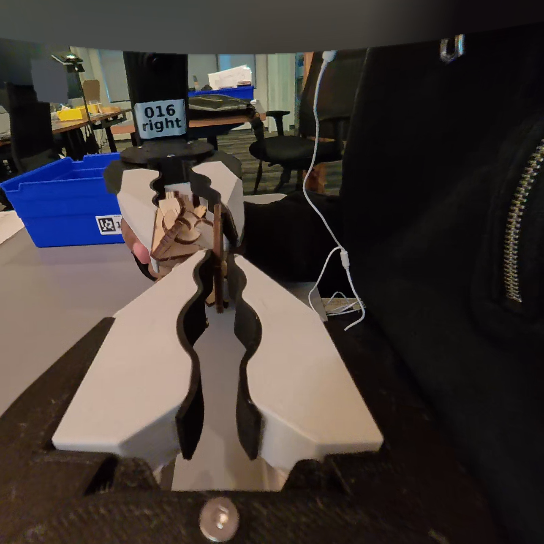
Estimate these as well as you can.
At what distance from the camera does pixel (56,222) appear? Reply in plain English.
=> The distance from the camera to pixel (56,222) is 0.468 m.
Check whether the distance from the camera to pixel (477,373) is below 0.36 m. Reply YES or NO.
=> YES
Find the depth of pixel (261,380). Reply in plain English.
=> The estimated depth of pixel (261,380) from the camera is 0.076 m.
